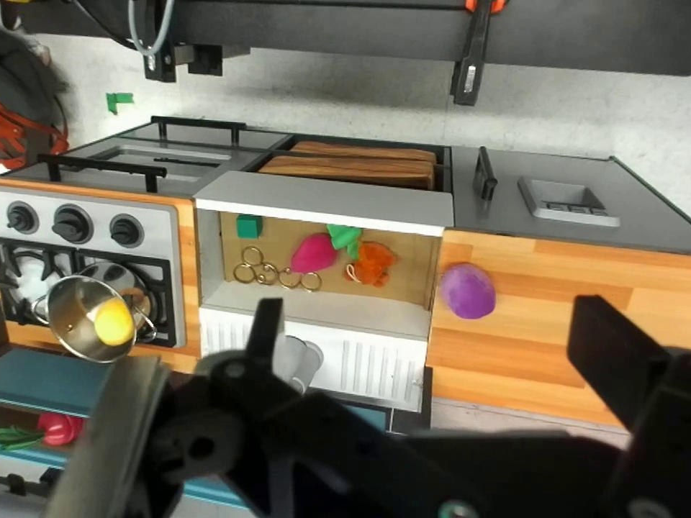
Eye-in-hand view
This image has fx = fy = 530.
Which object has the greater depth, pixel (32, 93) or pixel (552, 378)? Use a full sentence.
Depth comparison of pixel (32, 93) and pixel (552, 378): the farther is pixel (32, 93).
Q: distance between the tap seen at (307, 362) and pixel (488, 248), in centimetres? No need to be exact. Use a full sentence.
The real-world distance between the tap seen at (307, 362) and pixel (488, 248) is approximately 29 centimeters.
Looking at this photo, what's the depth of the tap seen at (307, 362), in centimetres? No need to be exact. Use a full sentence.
The depth of the tap seen at (307, 362) is 73 centimeters.
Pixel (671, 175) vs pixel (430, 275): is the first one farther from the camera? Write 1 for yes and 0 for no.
1
